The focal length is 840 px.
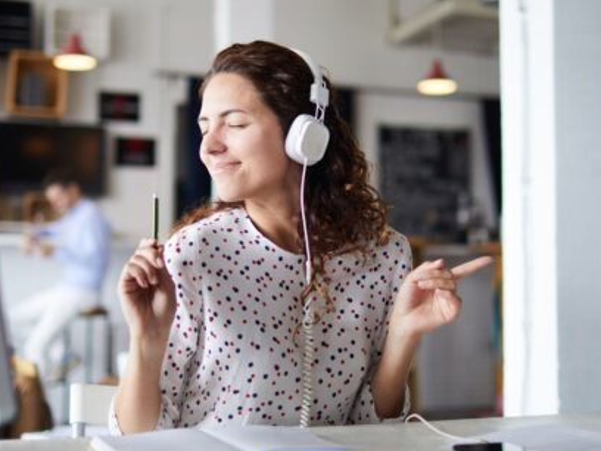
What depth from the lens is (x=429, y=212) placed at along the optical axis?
743 centimetres

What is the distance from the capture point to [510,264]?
84.3 inches

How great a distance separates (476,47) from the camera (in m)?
7.50

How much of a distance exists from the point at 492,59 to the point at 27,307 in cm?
461

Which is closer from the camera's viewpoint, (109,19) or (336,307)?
(336,307)

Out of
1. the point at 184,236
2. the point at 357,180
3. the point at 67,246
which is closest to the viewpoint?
the point at 184,236

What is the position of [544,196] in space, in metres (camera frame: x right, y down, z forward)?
(0.58, -0.07, 2.03)

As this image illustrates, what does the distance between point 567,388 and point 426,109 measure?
567 cm

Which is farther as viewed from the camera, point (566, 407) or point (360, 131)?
point (360, 131)

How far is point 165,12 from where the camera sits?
6660 mm

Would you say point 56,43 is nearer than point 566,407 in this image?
No

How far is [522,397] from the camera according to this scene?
2102 mm

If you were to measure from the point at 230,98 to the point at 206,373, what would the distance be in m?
0.51

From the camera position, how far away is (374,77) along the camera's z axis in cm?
719

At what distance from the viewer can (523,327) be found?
209 cm

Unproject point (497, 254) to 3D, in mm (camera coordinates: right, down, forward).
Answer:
(1404, 205, 6060)

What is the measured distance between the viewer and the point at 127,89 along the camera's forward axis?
651 cm

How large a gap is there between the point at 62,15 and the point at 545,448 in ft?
19.5

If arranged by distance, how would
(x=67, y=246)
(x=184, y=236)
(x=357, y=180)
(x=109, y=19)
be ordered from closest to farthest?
(x=184, y=236), (x=357, y=180), (x=67, y=246), (x=109, y=19)

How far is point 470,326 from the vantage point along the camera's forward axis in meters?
7.02

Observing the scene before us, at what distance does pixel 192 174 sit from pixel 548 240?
4773mm

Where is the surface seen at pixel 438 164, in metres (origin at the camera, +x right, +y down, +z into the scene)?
(1.22, -0.54, 7.47)

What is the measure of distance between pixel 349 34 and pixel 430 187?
1510 mm
